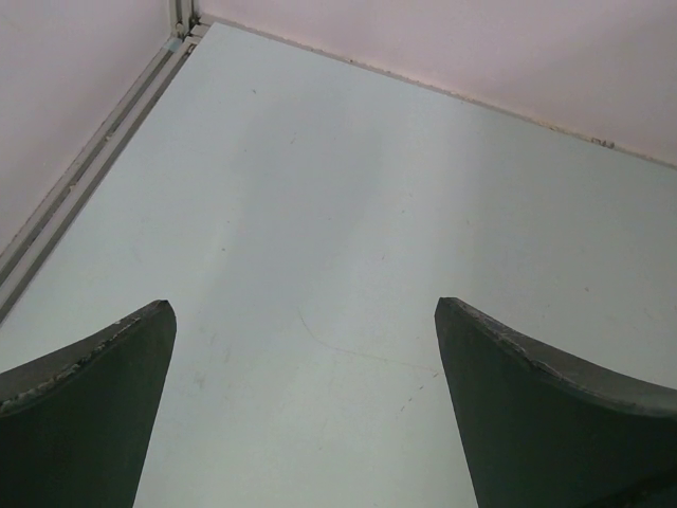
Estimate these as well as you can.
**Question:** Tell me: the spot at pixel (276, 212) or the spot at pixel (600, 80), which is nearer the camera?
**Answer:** the spot at pixel (276, 212)

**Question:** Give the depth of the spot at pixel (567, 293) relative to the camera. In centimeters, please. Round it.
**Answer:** about 50 centimetres

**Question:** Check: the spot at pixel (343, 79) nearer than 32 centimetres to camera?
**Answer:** nope

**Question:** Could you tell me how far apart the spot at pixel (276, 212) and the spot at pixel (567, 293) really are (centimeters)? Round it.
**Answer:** about 32 centimetres

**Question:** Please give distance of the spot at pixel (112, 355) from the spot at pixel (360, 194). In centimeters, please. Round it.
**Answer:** about 42 centimetres

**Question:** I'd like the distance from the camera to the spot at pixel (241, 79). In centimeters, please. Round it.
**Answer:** about 56 centimetres

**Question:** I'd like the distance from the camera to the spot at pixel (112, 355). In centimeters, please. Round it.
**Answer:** about 10 centimetres

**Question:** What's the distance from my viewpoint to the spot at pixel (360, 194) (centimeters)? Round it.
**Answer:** about 51 centimetres

